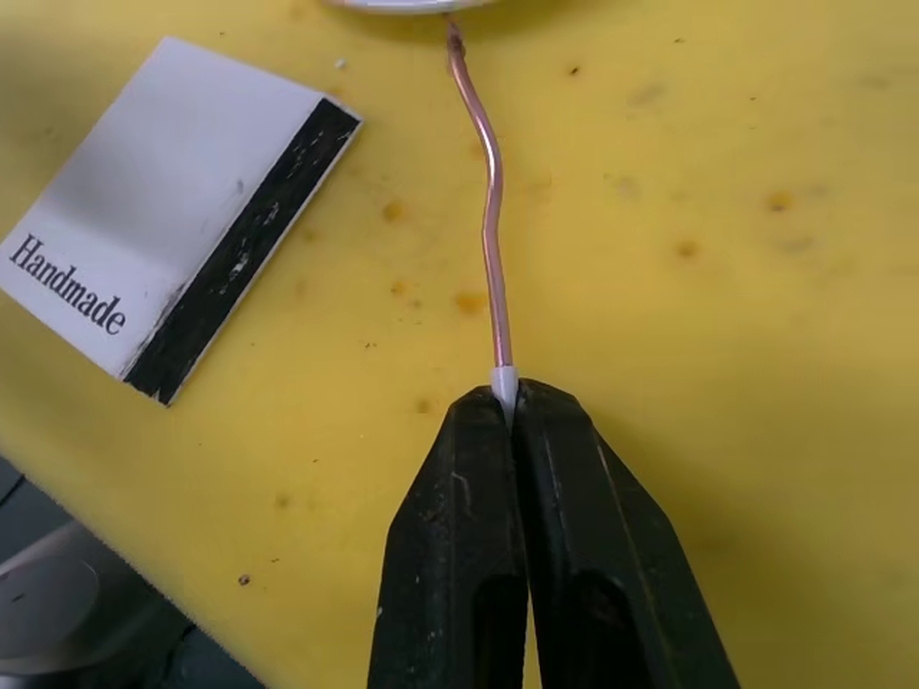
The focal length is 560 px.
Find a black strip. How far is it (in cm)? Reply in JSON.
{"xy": [206, 305], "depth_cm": 13.1}
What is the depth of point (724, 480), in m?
0.09
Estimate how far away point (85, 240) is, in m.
0.14
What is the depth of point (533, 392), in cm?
9.0
